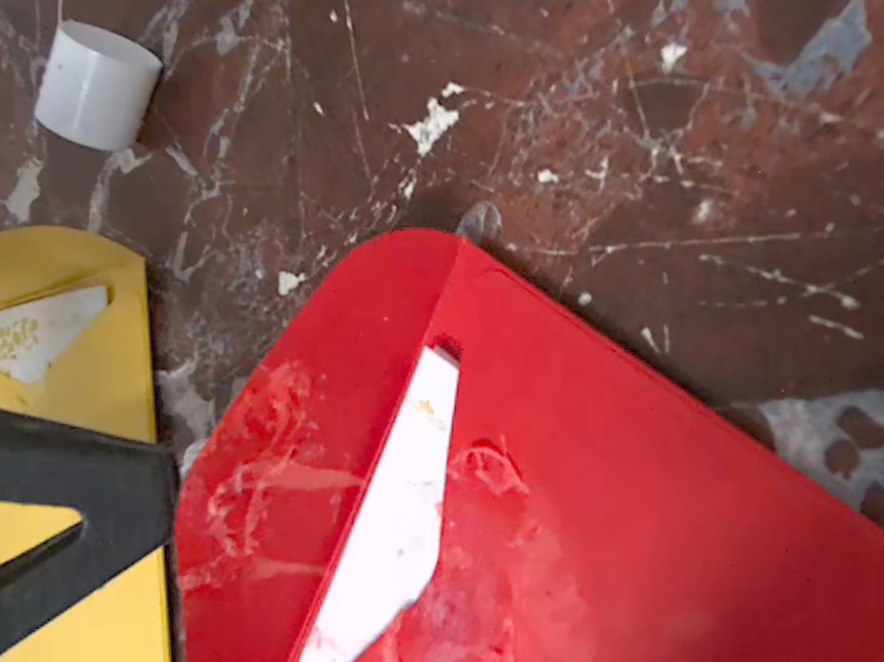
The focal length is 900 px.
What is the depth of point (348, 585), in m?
0.177
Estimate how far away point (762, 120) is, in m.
0.141
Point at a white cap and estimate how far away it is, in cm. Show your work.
Pixel: (99, 85)
Edges: (74, 144), (115, 33)
Apparent size = √((115 - 74)² + (144 - 33)²) = 118 px
Real size ≈ 2.7 cm
Depth = focal length · real size / apparent size = 900 · 2.7 / 118 = 20.6 cm
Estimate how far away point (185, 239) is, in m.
0.222
